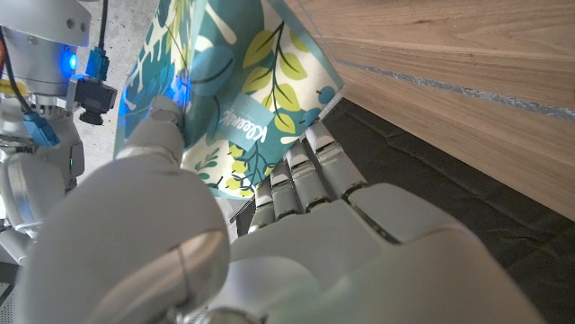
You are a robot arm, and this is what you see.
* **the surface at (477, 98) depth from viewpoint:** 12in
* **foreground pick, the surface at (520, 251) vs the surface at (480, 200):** The surface at (520, 251)
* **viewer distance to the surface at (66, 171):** 9in
